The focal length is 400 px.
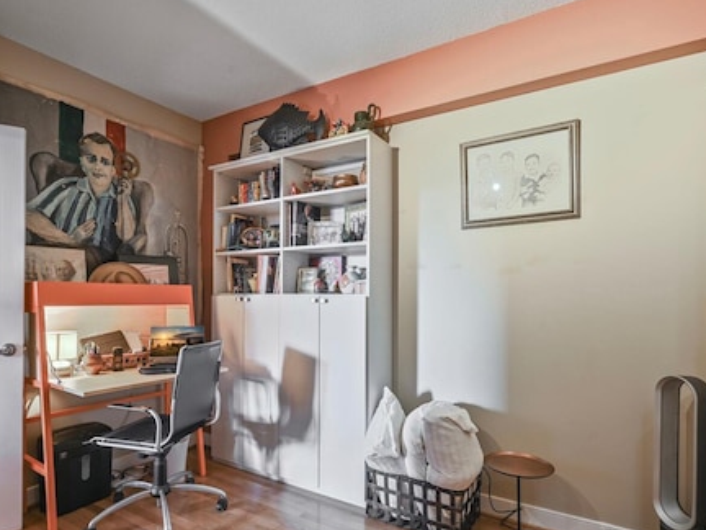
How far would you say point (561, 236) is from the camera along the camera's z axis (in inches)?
83.1

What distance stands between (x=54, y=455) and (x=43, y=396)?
330 millimetres

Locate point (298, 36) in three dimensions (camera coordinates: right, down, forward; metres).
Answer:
(-0.31, -1.26, 2.34)

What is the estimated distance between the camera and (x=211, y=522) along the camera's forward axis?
1.99m

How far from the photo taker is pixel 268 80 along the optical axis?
279 cm

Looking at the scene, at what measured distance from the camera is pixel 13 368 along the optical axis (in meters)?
1.96

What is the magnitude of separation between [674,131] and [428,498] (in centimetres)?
206

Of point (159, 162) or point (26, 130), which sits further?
point (159, 162)

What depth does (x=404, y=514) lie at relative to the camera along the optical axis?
1.99 m

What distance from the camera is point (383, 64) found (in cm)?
262

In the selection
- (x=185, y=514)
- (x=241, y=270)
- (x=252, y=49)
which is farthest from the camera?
(x=241, y=270)

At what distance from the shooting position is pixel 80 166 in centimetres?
256

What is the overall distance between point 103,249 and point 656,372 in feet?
10.6

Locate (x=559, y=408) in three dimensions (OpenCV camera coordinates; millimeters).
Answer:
(1057, 743, 2047)

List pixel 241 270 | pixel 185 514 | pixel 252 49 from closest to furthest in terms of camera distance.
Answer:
pixel 185 514 → pixel 252 49 → pixel 241 270

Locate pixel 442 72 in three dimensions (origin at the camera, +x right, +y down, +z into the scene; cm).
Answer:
(50, -109, 243)

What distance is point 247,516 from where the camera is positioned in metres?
2.07

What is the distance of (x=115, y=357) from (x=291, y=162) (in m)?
1.67

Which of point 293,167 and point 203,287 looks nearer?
point 293,167

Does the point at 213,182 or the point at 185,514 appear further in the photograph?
the point at 213,182

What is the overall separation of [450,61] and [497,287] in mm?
1309

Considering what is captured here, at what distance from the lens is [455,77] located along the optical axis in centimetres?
238

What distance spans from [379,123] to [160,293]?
1.86m
